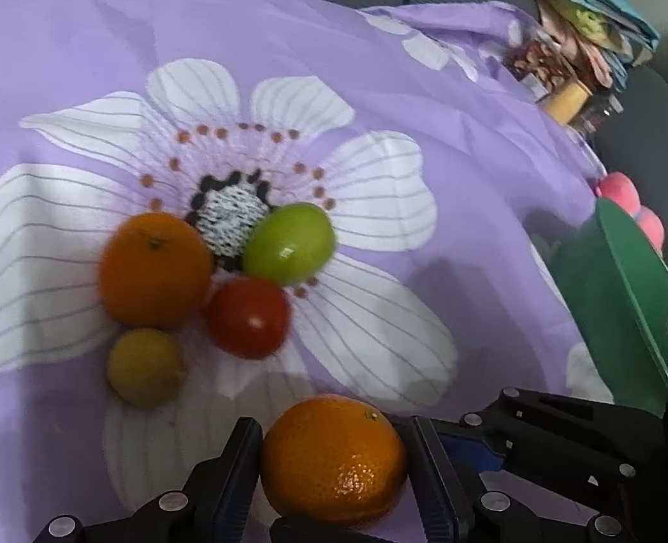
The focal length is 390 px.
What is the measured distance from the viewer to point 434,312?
0.659 feet

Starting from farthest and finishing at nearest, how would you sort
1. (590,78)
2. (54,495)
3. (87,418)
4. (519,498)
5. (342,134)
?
(590,78) > (342,134) > (519,498) > (87,418) > (54,495)

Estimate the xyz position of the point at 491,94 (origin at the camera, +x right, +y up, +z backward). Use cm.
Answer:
(21.1, 24.8, -46.7)

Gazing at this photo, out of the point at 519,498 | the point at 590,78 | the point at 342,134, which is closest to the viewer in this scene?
the point at 519,498

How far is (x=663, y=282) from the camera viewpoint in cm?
30.2

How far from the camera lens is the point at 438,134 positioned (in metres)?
0.316

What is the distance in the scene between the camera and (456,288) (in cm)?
21.4

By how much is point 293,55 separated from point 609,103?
750 millimetres

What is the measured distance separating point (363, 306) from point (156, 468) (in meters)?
0.118

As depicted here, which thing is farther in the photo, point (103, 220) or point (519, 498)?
point (519, 498)

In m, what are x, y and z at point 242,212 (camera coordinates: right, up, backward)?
(-0.042, 0.028, -0.177)

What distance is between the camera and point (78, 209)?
0.428ft

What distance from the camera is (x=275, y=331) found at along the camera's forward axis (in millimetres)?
142

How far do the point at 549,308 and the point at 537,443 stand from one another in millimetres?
137

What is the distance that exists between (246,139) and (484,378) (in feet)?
0.552

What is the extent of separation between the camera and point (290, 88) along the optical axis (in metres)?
0.227

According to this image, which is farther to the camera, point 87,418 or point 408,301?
point 408,301

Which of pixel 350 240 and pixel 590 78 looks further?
pixel 590 78

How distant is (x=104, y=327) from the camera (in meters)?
0.122

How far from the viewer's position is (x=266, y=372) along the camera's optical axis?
0.153m

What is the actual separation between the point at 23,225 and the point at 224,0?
1.023 ft

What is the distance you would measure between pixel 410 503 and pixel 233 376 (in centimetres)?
9.2

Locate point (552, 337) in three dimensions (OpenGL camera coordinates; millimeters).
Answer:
(134, -36, -211)
